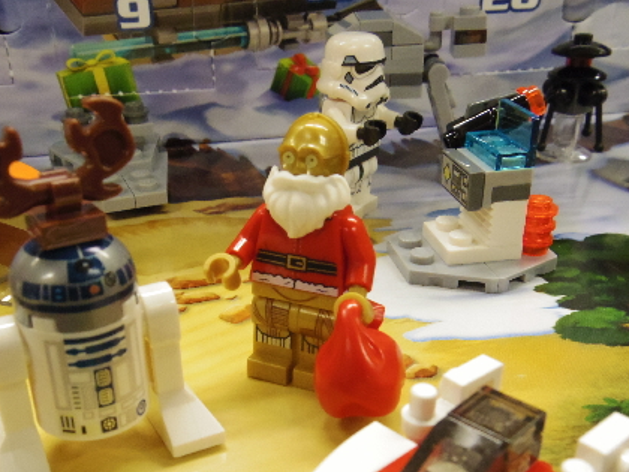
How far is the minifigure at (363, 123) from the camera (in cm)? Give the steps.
Opposite edges: (324, 49), (376, 205)
Physical size ≈ 3.9 cm
Size in pixels = √((376 - 324)² + (205 - 49)²) = 164 px
Focal length ≈ 700 px
Depth = focal length × physical size / size in pixels = 700 × 3.9 / 164 = 16.6 cm
